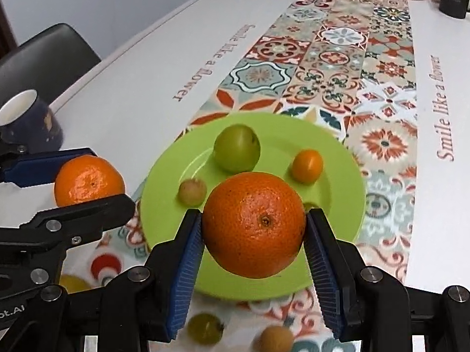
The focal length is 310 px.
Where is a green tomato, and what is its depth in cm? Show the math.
Position in the image: (237, 145)
Edges: (213, 152), (259, 144)
Size in pixels = sqrt((259 - 213)^2 + (152 - 144)^2) = 47 px
Real size ≈ 4.6 cm
Depth = focal length * real size / size in pixels = 310 * 4.6 / 47 = 30.3 cm
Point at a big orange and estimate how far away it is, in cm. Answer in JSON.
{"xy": [253, 215], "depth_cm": 10.0}
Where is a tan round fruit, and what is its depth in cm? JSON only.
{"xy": [275, 342], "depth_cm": 18.2}
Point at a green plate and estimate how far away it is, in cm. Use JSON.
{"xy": [338, 190], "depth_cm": 28.2}
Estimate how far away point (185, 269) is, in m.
0.083
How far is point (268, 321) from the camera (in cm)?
21.2
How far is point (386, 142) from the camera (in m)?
0.343
